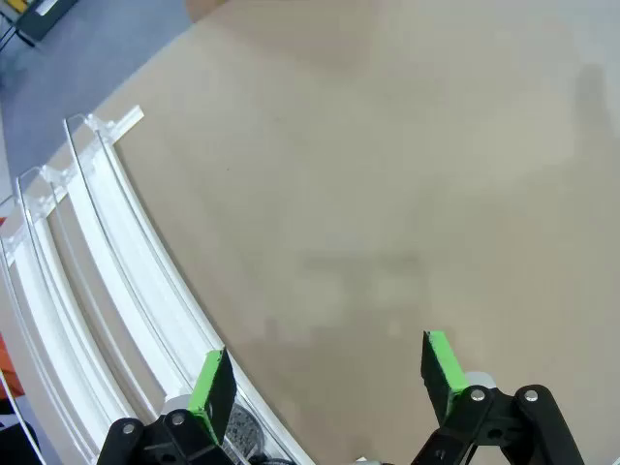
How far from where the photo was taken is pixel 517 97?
0.803 ft

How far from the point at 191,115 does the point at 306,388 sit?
0.245 meters

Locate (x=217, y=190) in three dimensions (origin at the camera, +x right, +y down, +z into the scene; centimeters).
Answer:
(-7.4, -3.8, 27.2)

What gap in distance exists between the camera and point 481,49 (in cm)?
25.5

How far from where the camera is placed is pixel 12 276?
29.7 cm

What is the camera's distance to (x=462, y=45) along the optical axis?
0.259m

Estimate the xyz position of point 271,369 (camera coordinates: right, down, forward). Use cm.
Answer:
(-2.8, 9.6, 24.5)

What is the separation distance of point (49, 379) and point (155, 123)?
28.5 cm

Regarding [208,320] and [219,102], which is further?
[219,102]

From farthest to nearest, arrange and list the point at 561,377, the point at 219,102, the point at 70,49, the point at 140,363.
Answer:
the point at 70,49, the point at 219,102, the point at 140,363, the point at 561,377

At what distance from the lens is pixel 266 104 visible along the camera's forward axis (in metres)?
0.277

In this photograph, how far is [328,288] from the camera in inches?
9.75

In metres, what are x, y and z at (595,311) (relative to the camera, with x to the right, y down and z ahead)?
(0.227, 0.059, 0.210)

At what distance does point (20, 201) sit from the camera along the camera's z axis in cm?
30.5

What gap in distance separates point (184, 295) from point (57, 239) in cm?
16.5

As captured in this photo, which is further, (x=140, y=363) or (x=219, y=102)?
(x=219, y=102)

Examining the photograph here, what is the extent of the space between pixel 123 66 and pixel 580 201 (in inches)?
59.95

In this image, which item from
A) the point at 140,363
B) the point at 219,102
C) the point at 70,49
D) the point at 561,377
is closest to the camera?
the point at 561,377

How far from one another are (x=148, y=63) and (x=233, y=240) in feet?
0.713

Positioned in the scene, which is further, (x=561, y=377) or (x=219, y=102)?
(x=219, y=102)

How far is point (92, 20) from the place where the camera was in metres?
1.287

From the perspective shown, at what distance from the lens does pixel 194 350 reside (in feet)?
0.822

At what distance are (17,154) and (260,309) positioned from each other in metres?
1.750
